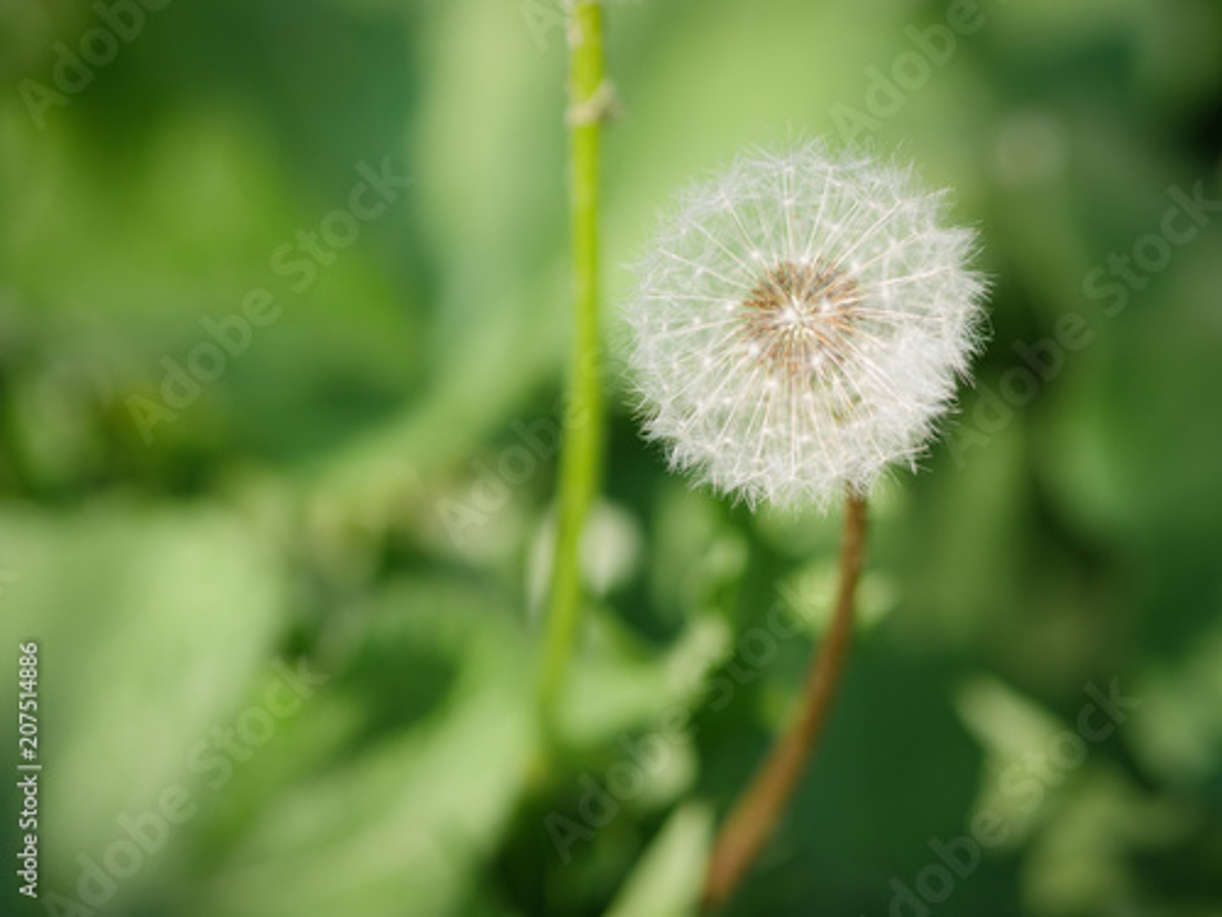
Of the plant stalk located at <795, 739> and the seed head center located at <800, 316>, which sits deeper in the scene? plant stalk
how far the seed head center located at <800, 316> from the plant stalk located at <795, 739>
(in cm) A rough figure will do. 7
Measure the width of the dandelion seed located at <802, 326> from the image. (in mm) 44
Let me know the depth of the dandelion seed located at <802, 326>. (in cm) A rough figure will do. 26
